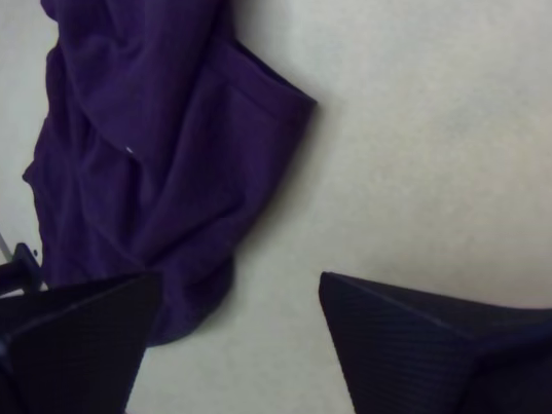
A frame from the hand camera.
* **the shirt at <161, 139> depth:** 16 centimeters
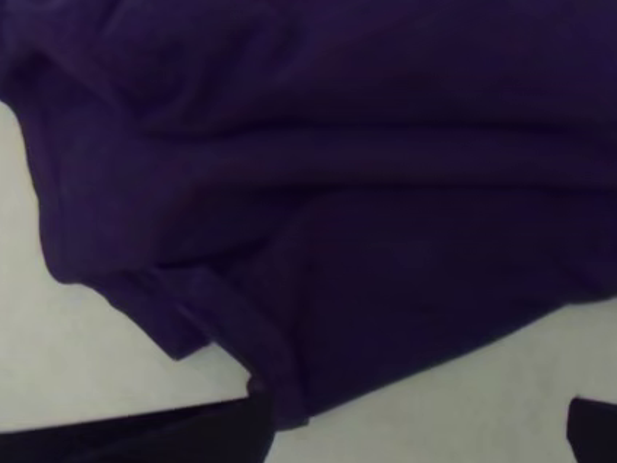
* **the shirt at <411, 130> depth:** 19 centimeters
